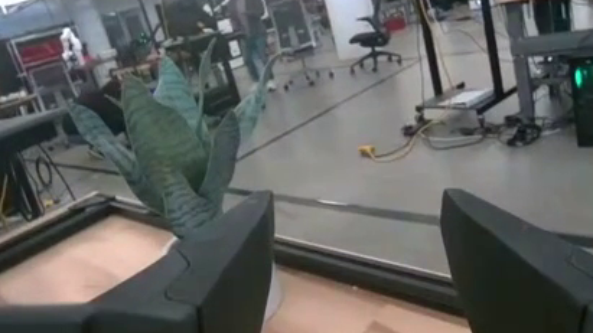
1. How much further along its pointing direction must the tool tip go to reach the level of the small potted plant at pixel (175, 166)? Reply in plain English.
Around 23.7 centimeters to go.
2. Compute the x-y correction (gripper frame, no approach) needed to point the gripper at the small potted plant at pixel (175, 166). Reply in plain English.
The gripper should go 11.9 centimeters to the left and 10.3 centimeters down.
